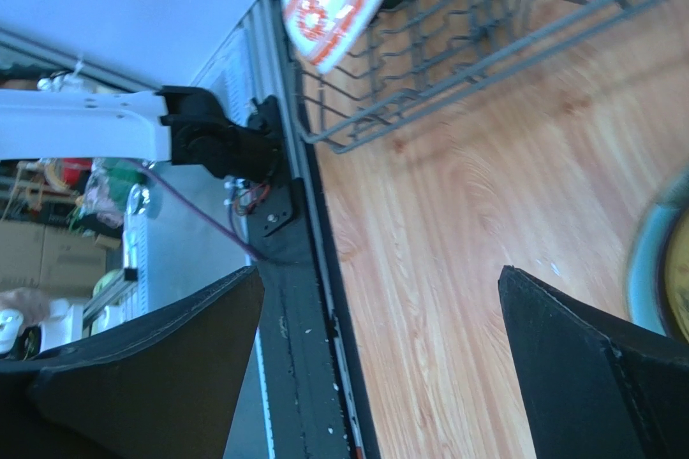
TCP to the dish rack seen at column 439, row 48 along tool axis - 31.6 cm.
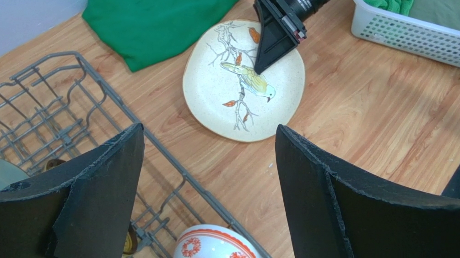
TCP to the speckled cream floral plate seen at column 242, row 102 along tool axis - 23.5 cm.
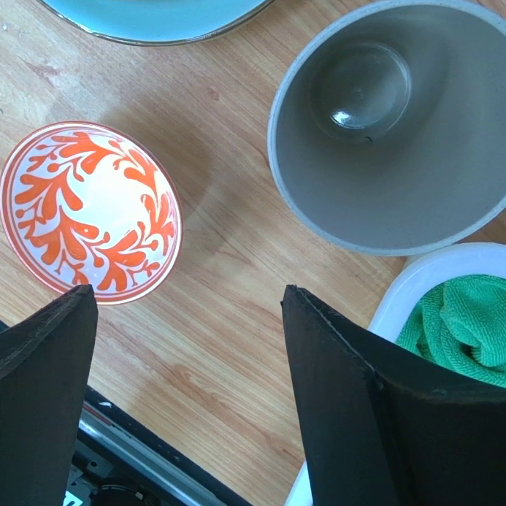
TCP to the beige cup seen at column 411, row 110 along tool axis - 14.3 cm.
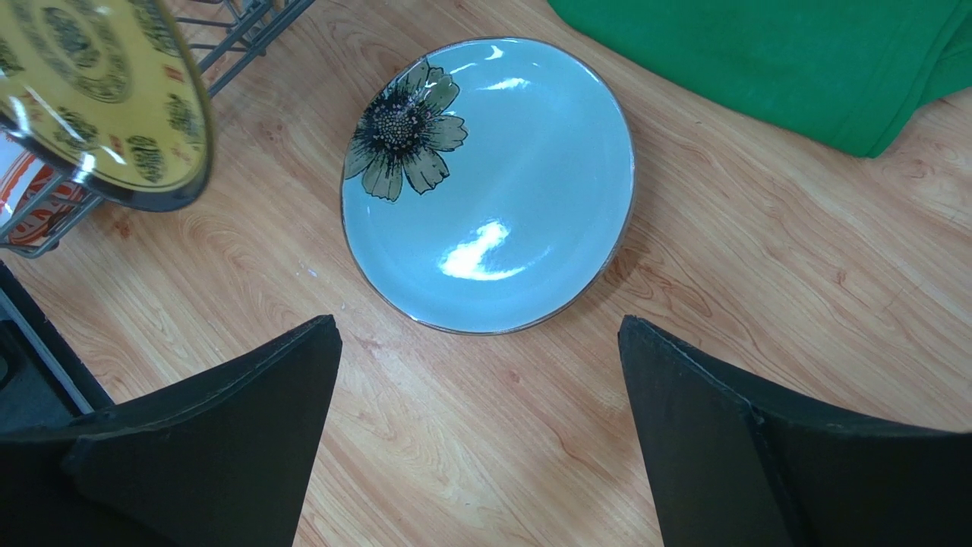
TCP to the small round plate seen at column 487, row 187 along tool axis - 17.6 cm.
